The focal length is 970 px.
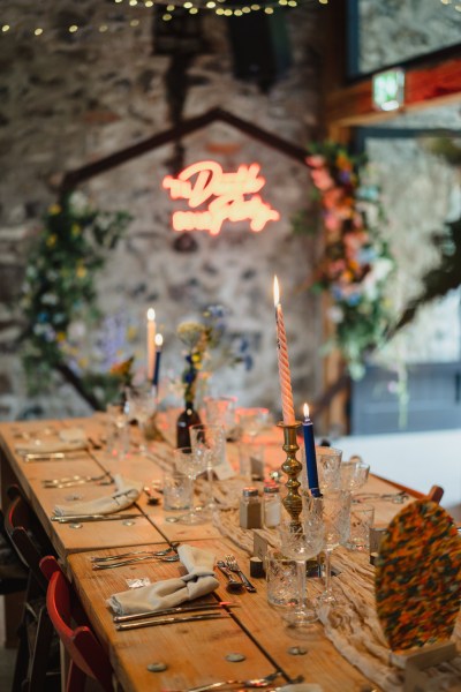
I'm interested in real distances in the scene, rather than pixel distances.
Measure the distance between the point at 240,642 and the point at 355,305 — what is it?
552 cm

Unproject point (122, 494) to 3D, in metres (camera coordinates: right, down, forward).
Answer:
(-0.33, 0.46, 3.00)

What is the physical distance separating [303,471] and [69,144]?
5.01 m

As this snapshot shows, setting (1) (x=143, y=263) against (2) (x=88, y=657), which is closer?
(2) (x=88, y=657)

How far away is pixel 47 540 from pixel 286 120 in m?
4.75

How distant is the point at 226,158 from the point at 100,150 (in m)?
0.95

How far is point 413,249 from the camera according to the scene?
25.2ft

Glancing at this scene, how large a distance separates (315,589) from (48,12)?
11.3 ft

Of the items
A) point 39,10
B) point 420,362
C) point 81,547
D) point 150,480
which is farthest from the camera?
point 420,362

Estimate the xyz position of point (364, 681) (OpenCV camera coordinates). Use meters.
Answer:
(0.24, 0.61, 1.76)

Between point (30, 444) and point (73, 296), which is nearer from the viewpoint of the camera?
point (30, 444)

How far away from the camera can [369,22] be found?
7371mm

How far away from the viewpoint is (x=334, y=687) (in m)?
1.73

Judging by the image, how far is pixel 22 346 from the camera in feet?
22.5

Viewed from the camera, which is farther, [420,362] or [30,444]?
[420,362]

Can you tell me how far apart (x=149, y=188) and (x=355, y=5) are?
213cm

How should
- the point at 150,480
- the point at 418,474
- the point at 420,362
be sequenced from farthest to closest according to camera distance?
1. the point at 420,362
2. the point at 418,474
3. the point at 150,480

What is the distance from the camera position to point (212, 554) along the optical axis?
247 cm

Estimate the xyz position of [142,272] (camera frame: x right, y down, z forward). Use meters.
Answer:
(-0.65, -0.54, 7.19)

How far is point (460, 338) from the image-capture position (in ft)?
25.9

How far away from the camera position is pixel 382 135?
749cm

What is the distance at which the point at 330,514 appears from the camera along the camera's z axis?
2.39m

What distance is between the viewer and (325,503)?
2.40 metres
